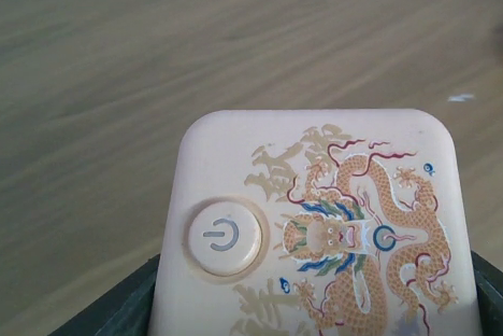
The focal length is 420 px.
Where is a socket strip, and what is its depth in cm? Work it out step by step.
Location: (320, 252)
Endpoints: (162, 245), (469, 245)
Apparent size = 469 - 162 = 307 px
Real size ≈ 5.4 cm
Distance = focal length × real size / apparent size = 420 × 5.4 / 307 = 7.4 cm
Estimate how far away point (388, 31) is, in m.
0.34
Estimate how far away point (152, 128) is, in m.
0.28
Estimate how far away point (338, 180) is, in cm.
7.7
